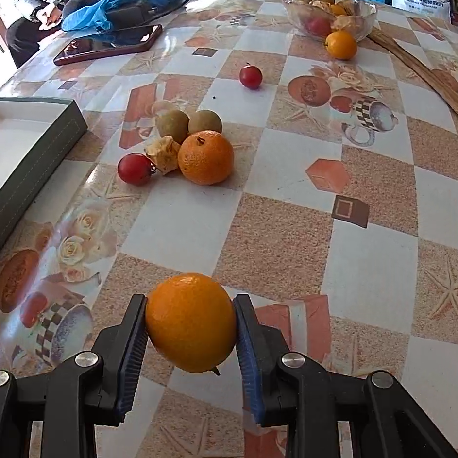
The width of the small red tomato at [134, 169] is 1.0 inches.
The breadth of the orange at [188, 313] is about 1.2 inches.
Of the orange at [188, 313] and the small red tomato at [134, 169], the one sitting further away is the small red tomato.
